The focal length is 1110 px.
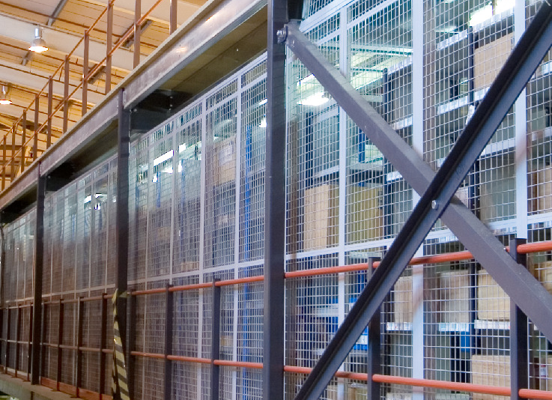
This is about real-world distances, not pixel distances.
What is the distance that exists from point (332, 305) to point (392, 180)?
1.08 metres

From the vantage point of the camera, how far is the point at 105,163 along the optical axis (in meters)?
13.2

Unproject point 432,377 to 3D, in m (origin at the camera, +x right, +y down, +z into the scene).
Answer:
(0.75, 0.85, 5.32)

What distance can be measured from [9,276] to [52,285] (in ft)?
18.9

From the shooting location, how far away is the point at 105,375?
42.2 ft

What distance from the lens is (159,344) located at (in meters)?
10.9

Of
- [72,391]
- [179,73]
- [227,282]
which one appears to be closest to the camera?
[227,282]

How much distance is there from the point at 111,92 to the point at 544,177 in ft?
28.9

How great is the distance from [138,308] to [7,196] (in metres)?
10.7

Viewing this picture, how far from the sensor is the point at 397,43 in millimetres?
5856

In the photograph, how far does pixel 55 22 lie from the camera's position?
26.2 metres

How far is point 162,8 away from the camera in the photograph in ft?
73.3

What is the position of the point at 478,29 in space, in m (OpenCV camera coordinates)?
(0.94, -0.79, 5.09)

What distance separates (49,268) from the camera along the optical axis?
56.5 ft

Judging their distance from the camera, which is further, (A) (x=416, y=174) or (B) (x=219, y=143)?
(B) (x=219, y=143)

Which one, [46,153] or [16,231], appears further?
[16,231]

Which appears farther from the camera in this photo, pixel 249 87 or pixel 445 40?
pixel 249 87

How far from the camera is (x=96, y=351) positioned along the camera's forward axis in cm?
1323

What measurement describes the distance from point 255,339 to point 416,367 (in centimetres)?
271

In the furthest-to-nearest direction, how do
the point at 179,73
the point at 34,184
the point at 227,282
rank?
the point at 34,184, the point at 179,73, the point at 227,282

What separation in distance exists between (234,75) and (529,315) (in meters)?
5.05

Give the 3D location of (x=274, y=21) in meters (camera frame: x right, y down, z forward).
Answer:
(-0.01, -1.18, 7.32)

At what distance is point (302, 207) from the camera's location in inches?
281
